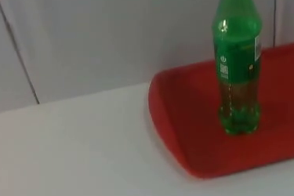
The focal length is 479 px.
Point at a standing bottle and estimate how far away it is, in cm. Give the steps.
Location: (238, 55)
Edges: (213, 44), (259, 44)
Span in the image = 259 - 213 = 46 px
Physical span ~ 5.7 cm
Depth = focal length * physical span / span in the image = 479 * 5.7 / 46 = 59.4 cm
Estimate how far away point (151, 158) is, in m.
0.651
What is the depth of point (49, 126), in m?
0.714
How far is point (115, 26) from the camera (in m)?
0.705
